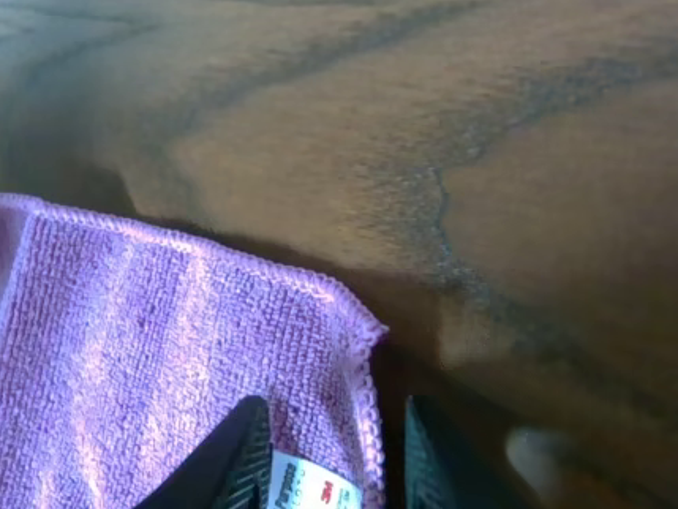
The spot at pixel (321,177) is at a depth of 0.122 m.
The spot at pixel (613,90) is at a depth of 0.090 m.
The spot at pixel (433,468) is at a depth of 0.073 m.
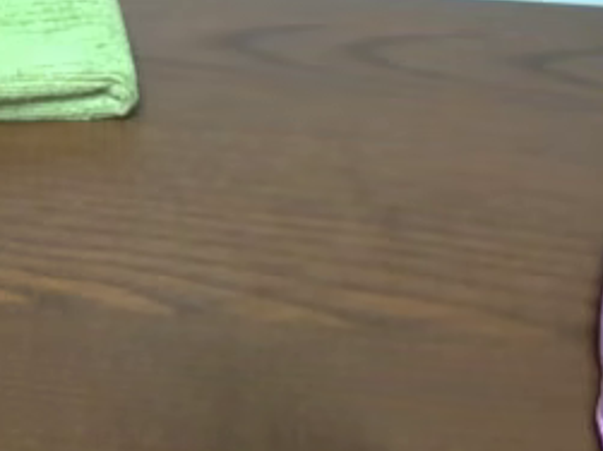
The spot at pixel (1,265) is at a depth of 0.334 m.
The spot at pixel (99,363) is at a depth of 0.296 m.
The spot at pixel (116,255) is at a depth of 0.345 m.
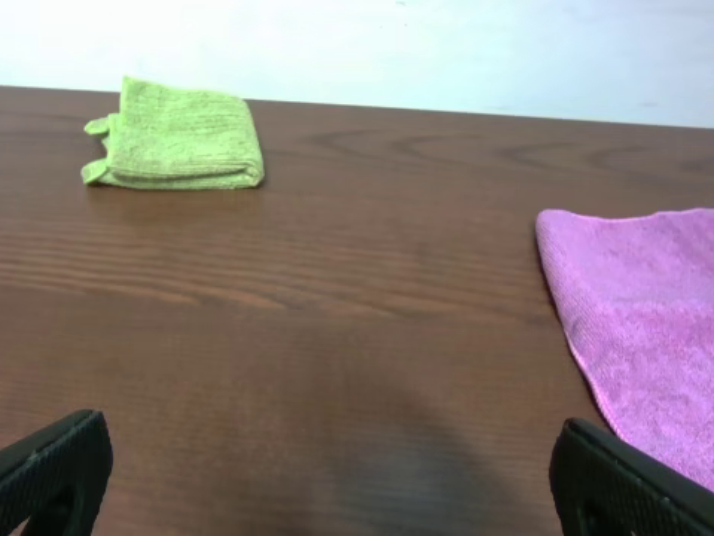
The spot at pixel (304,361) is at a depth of 0.291 m.
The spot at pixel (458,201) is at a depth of 0.444 m.
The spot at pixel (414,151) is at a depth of 0.513 m.
